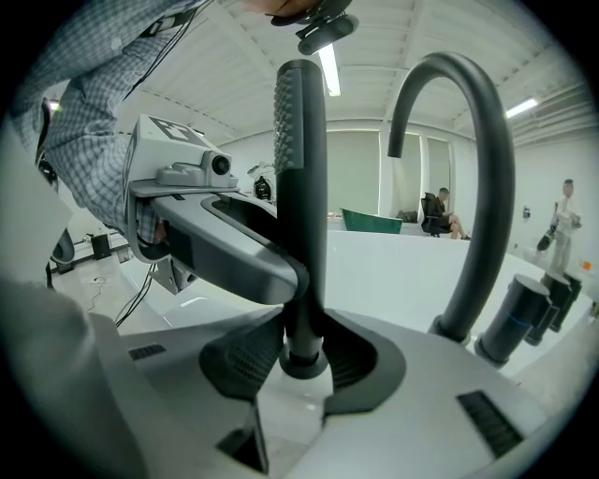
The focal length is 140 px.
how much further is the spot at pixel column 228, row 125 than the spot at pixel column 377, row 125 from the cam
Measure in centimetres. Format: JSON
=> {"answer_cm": 72}
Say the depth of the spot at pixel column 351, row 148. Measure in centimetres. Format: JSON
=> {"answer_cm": 288}
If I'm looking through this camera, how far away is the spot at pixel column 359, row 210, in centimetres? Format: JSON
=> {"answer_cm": 320}
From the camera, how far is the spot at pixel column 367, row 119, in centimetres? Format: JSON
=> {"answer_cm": 251}
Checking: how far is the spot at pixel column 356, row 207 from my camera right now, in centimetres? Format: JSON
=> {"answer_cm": 321}
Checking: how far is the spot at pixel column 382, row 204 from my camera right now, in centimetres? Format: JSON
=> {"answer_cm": 295}
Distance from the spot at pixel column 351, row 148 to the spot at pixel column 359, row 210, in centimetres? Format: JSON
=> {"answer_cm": 149}
